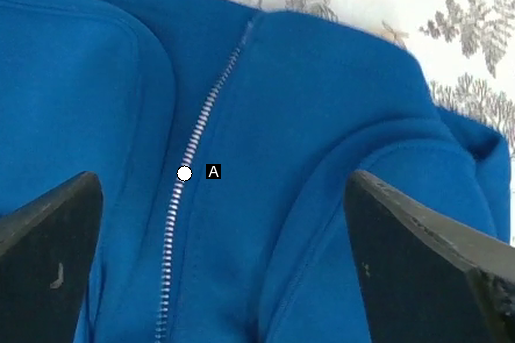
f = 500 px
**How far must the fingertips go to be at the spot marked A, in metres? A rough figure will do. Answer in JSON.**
{"estimate_m": 0.08}

